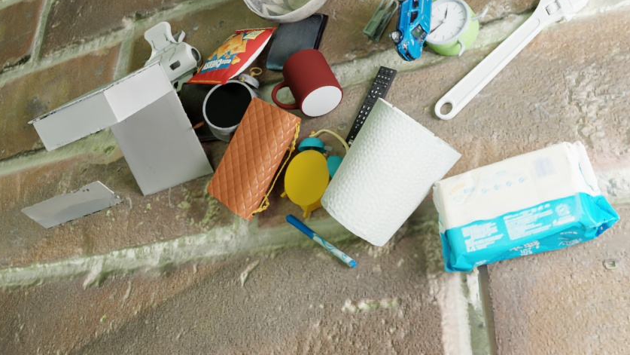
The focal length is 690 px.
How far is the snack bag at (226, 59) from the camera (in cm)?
121.8
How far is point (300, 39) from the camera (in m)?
1.171
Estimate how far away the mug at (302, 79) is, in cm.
109.5
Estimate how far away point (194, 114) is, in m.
1.226
